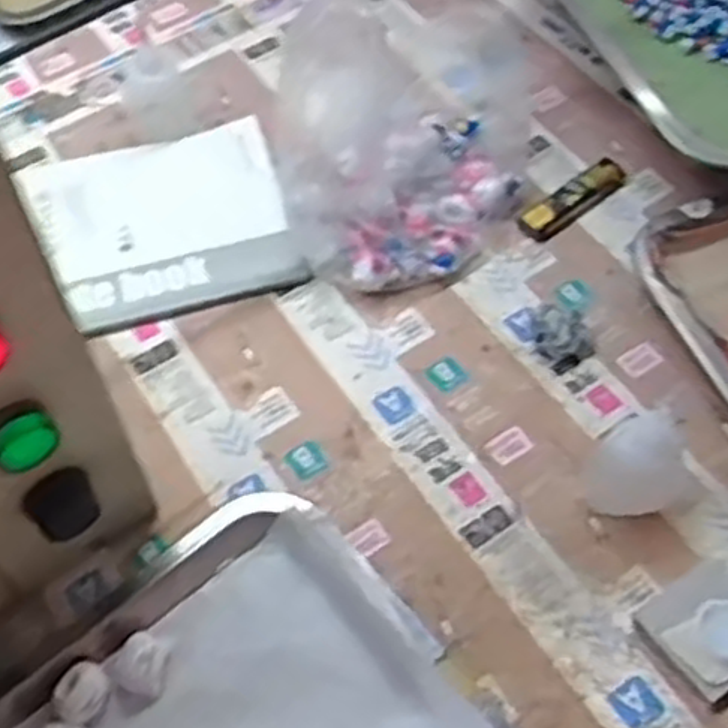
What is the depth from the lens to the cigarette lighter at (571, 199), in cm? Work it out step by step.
Edge pixels: (523, 232), (622, 168)
True size parallel to the image plane ≈ 7.6 cm
Size in the image = √((622 − 523)² + (232 − 168)²) = 118 px
Focal length ≈ 980 px
Distance = focal length × true size / size in the image = 980 × 7.6 / 118 = 63.1 cm
